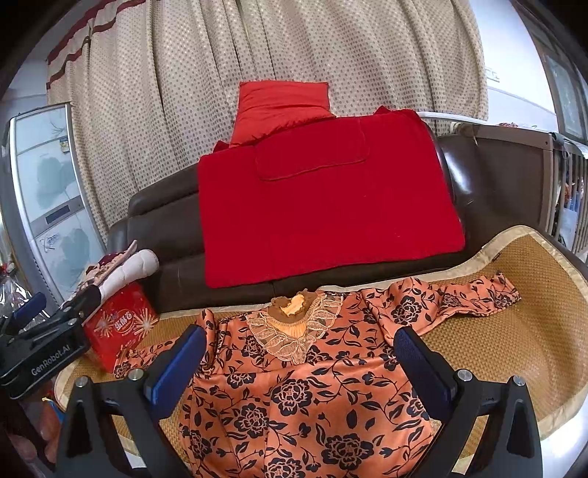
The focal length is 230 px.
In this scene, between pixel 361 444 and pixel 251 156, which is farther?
pixel 251 156

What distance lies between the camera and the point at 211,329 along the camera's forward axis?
0.550 meters

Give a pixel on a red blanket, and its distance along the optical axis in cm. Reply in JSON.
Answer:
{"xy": [323, 199], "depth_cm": 66.3}

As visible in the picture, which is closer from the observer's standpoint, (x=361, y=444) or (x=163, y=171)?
(x=361, y=444)

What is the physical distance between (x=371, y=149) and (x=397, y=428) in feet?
2.428

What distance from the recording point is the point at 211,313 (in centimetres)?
59.7

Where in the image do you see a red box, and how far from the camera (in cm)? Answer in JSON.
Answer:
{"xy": [118, 327], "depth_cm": 53.3}

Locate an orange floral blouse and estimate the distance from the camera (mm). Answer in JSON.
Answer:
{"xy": [305, 386], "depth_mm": 344}

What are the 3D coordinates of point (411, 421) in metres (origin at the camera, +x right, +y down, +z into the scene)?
(0.167, 0.239, 0.236)

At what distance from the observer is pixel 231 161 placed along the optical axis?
740 mm

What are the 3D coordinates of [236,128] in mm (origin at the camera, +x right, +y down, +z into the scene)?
(-247, -526, 783)

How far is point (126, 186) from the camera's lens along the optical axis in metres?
0.951

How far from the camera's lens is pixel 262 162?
0.718 meters

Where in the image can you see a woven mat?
(515, 331)

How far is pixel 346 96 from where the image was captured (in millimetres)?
854

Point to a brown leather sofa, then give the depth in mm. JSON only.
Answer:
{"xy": [165, 228], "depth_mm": 780}

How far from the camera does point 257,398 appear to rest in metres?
0.352

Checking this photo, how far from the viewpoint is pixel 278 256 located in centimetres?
67.5

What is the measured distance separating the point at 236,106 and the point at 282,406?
1101mm

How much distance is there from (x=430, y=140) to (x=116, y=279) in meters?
1.143

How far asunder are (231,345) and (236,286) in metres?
0.224
